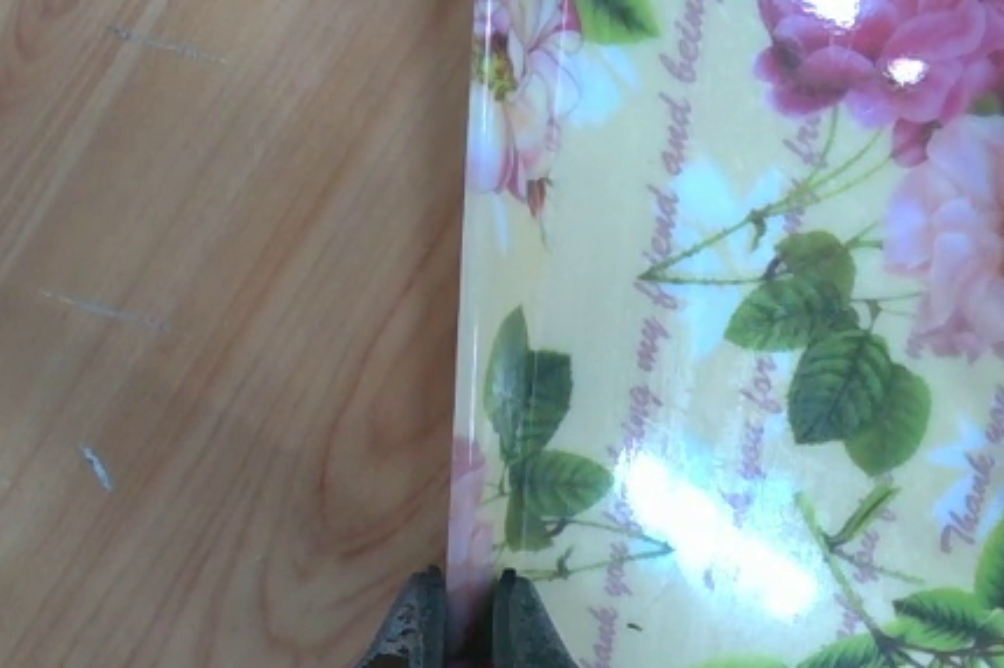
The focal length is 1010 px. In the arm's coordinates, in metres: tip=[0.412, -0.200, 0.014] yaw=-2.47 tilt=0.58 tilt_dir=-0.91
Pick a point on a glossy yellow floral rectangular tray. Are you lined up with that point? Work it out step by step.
Glossy yellow floral rectangular tray: pixel (734, 515)
Spot straight below the gripper: (470, 589)
Offset right in the image ~ 0.038 m
Offset up in the image ~ 0.013 m
Image right, in the arm's axes = (cos(yaw), sin(yaw)) = (cos(-2.47), sin(-2.47)) = (-0.783, -0.622)
Image up, in the arm's axes = (-sin(yaw), cos(yaw)) = (0.622, -0.783)
Move = offset right * image right + offset up * image up = 0.038 * (-0.783, -0.622) + 0.013 * (0.622, -0.783) = (-0.022, -0.034) m
Target = tip + move = (0.412, -0.200) + (-0.022, -0.034) = (0.390, -0.234) m
Length of the move = sqrt((-0.022)**2 + (-0.034)**2) = 0.040 m
Lined up (within 0.02 m)? 0.040 >= 0.02, so no
